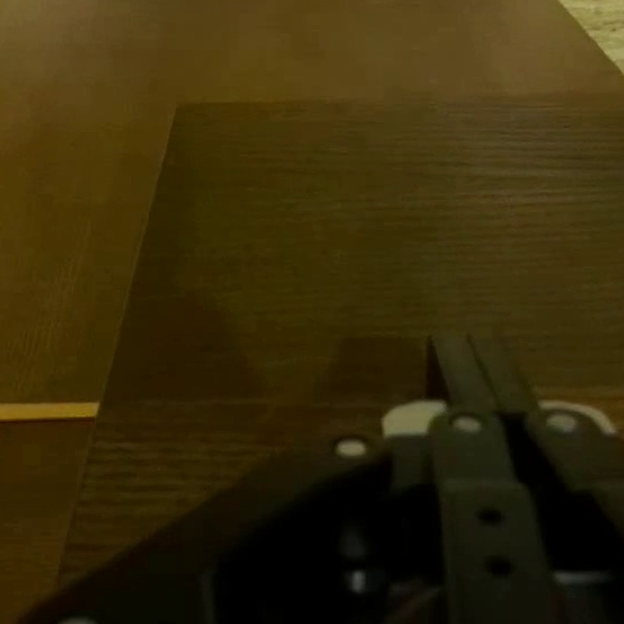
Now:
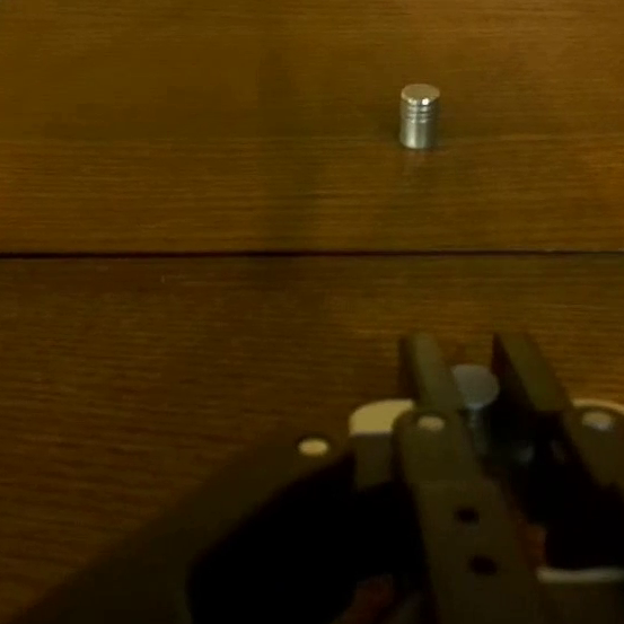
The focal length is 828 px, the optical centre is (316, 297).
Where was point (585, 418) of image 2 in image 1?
on the gripper
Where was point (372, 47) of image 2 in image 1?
hidden
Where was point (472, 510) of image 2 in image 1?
on the gripper
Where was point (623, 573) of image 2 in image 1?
on the gripper
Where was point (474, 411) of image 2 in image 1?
on the gripper
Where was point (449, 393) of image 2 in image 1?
on the gripper
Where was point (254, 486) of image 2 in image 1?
on the gripper
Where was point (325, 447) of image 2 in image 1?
on the gripper
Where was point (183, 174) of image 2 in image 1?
out of view
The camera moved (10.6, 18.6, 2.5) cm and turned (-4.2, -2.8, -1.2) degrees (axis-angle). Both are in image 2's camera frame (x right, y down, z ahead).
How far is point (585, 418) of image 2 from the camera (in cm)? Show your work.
Same point in image 1: it moves with the camera, so can't triangulate
Depth: about 12.9 cm
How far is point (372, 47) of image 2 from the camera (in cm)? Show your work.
Same point in image 1: hidden, so can't triangulate
Depth: about 31.3 cm
